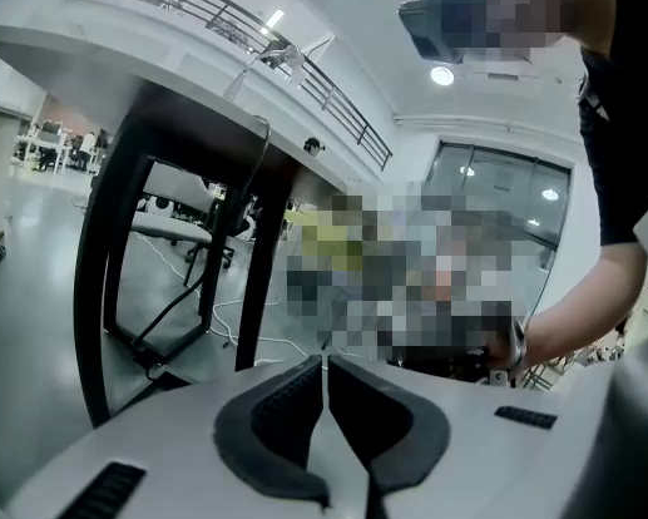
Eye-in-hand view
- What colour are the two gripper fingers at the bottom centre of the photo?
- Black
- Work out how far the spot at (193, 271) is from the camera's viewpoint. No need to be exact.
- Close to 1.3 meters.
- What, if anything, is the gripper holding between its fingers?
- The gripper isn't holding anything.
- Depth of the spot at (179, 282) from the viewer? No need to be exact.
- Estimated at 1.1 meters.
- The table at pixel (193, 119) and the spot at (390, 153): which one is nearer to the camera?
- That would be the table at pixel (193, 119).
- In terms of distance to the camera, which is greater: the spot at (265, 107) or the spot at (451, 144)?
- It's the spot at (451, 144).
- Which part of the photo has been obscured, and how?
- Blocky pixelation hides an area right of centre and another patch near the top right.
